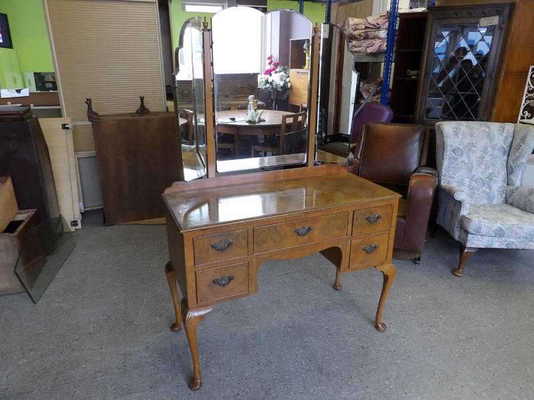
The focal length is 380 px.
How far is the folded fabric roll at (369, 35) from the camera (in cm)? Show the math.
Edge pixels: (352, 34), (387, 34)
Physical span ≈ 36.9 cm
Span in pixels = 387 - 352 = 35 px
Distance from the camera = focal length · physical span / span in pixels = 380 · 36.9 / 35 = 400.6 cm
